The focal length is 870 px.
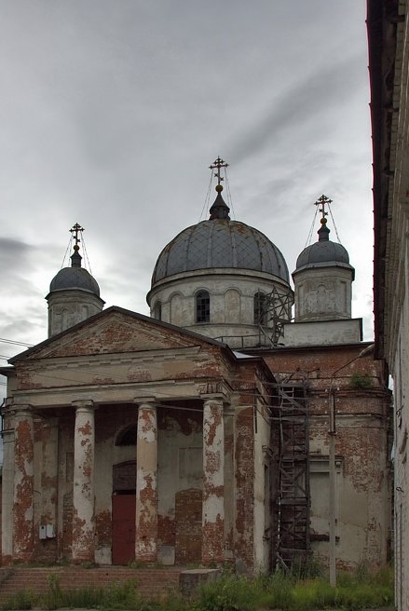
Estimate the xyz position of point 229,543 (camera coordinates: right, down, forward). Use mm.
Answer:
(729, 6903, 25213)

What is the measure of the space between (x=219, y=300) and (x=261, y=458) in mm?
9329

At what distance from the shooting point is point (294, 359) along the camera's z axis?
106ft

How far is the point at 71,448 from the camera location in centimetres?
2827

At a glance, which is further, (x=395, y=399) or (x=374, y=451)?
(x=374, y=451)

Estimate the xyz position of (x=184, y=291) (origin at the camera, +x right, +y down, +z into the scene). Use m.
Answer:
(-0.81, -0.56, 36.16)

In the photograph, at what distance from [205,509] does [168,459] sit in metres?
3.38

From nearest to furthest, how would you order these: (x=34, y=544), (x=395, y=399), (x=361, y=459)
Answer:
(x=395, y=399) → (x=34, y=544) → (x=361, y=459)

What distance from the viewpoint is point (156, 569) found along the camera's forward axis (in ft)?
77.8

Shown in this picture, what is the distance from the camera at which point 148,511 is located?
2472 cm

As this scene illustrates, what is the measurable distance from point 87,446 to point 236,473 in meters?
4.52

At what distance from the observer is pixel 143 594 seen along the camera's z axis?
72.6 ft

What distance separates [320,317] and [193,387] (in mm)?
11375

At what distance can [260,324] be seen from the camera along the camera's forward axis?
3539 cm

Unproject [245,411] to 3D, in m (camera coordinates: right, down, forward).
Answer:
(1.25, 3.22, 26.53)

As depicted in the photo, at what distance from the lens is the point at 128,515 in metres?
27.3

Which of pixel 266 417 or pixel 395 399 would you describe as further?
pixel 266 417

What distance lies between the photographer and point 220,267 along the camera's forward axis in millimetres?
36114

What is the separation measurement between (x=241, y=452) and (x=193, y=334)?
12.5ft

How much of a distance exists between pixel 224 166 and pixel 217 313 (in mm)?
7688

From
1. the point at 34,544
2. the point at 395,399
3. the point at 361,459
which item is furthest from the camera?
the point at 361,459

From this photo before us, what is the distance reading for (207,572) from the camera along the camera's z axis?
21.9 metres

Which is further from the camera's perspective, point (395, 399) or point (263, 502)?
point (263, 502)
